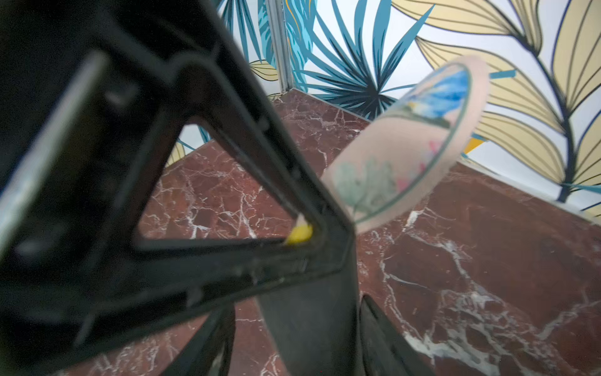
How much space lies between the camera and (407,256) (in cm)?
30.8

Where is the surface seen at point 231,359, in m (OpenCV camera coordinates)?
(-0.022, 0.057, 0.073)

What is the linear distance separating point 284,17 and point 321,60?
0.150m

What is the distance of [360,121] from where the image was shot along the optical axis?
0.514 metres

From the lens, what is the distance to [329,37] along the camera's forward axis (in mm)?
501

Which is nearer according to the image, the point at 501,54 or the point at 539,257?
the point at 539,257

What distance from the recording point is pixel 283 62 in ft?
2.093

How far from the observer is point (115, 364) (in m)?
0.272

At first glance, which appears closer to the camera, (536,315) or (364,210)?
(364,210)

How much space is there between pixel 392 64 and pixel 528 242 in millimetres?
357

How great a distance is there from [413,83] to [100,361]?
649 mm

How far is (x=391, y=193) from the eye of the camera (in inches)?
2.62

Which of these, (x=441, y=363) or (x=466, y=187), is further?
(x=466, y=187)

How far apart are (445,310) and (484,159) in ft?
0.948

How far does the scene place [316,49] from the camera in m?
0.546

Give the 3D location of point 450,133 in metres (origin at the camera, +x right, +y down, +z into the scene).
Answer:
(0.045, -0.014, 0.060)

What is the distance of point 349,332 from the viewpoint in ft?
0.260

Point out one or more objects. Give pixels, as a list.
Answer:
- coaster [406,140]
